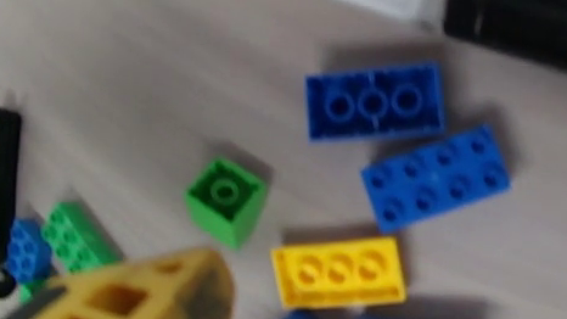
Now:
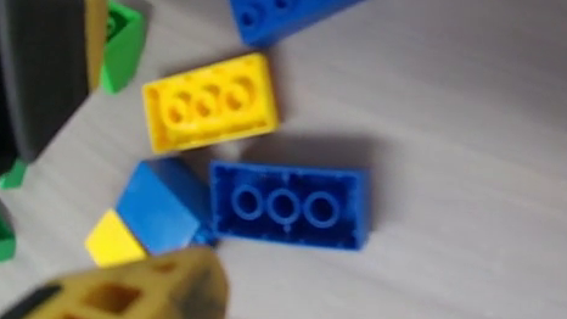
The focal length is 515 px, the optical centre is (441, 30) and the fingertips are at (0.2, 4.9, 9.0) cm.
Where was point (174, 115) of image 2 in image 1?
[305, 277]
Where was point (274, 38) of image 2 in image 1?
[408, 226]
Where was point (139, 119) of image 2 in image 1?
[268, 277]
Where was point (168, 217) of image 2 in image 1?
out of view
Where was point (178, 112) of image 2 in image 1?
[309, 275]
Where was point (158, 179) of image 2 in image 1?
out of view
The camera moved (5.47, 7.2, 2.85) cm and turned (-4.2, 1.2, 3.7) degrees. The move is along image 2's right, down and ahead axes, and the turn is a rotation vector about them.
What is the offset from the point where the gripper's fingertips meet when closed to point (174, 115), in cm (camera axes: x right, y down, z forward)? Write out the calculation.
Match in image 1: (305, 277)
Lens distortion: too large to triangulate
Depth ~ 20.6 cm
Right of the camera ~ -12.1 cm
Down from the camera ~ 3.9 cm
Offset = (right, down, depth) - fingertips = (-12.1, 3.9, 20.6) - (0.2, 4.9, 9.0) = (-12.3, -1.0, 11.6) cm
Between the fingers? no
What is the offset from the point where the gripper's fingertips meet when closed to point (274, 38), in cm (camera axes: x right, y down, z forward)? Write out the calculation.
Match in image 1: (408, 226)
Lens distortion: too large to triangulate
Depth ~ 20.5 cm
Right of the camera ~ -6.9 cm
Down from the camera ~ 0.3 cm
Offset = (right, down, depth) - fingertips = (-6.9, 0.3, 20.5) - (0.2, 4.9, 9.0) = (-7.1, -4.6, 11.5) cm
Between the fingers? no
